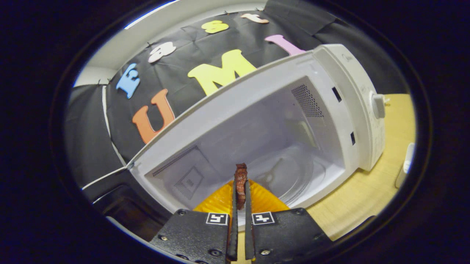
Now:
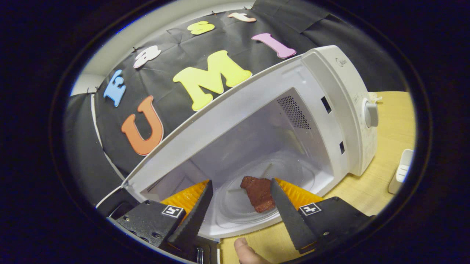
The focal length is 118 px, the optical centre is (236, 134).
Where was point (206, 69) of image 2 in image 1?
[220, 66]
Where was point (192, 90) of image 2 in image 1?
[206, 85]
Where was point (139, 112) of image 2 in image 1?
[152, 104]
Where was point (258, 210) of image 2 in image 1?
hidden
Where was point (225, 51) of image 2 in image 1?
[239, 50]
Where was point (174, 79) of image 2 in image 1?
[189, 74]
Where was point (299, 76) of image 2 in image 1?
[311, 67]
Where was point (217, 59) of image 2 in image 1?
[231, 58]
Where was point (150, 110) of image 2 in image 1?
[164, 102]
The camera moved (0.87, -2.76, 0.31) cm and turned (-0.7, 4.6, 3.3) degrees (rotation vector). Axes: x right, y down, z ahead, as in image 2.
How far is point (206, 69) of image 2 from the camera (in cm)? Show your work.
Same point in image 1: (220, 66)
Lens distortion: too large to triangulate
Estimated depth ≈ 49.1 cm
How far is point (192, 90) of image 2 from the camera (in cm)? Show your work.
Same point in image 1: (206, 85)
Lens distortion: too large to triangulate
Estimated depth ≈ 49.3 cm
